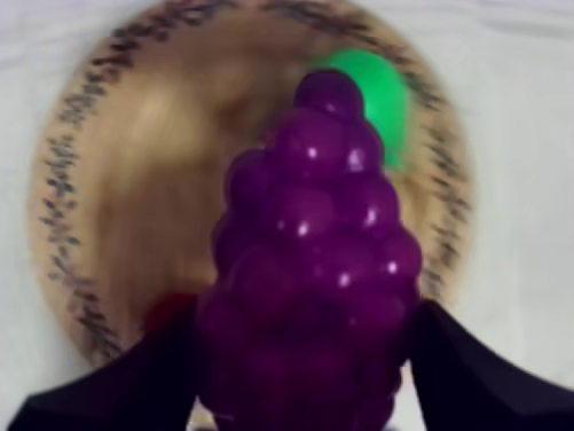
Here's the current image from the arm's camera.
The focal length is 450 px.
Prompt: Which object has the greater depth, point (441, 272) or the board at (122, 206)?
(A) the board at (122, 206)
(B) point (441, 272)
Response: (B)

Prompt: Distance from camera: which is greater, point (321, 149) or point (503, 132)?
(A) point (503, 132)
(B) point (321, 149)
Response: (A)

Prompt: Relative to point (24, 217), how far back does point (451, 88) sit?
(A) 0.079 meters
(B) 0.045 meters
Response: (B)

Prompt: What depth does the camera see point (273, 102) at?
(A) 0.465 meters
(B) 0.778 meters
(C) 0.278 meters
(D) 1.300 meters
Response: (C)

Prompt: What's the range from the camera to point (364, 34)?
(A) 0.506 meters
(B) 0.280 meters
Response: (B)

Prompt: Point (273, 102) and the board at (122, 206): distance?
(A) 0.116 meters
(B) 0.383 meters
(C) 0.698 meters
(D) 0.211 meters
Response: (A)

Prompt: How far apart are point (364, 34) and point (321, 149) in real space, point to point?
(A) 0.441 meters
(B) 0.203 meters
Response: (B)

